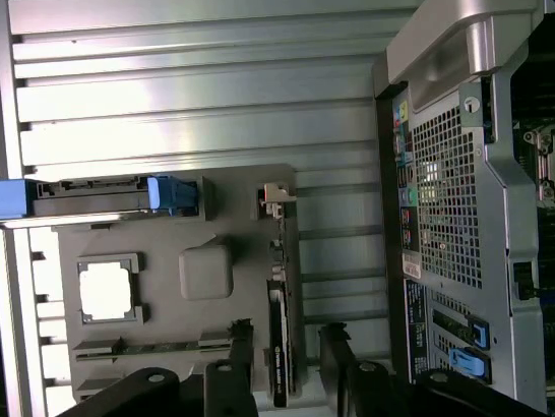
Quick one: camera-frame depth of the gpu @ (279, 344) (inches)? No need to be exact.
roughly 11 inches
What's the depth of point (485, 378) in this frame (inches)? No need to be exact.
roughly 9 inches
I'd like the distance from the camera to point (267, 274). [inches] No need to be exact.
roughly 14 inches
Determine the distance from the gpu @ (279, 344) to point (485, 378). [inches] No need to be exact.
roughly 5 inches
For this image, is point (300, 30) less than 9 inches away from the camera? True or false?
false
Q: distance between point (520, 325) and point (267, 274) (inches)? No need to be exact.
roughly 8 inches
